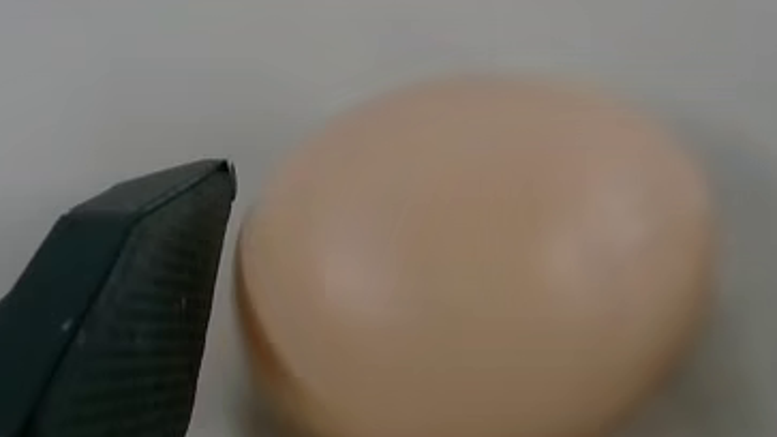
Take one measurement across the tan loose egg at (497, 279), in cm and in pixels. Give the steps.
True size: about 5.1 cm
Endpoints: (238, 279), (709, 279)
Apparent size = 709 - 238 = 471 px
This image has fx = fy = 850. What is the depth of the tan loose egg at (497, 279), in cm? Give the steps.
Depth = focal length * true size / apparent size = 850 * 5.1 / 471 = 9.2 cm
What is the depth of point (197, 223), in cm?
8.2
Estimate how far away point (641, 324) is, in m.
0.088
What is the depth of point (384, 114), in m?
0.100
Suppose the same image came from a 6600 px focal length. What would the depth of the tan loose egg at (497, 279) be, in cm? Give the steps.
Depth = focal length * true size / apparent size = 6600 * 5.1 / 471 = 71.5 cm
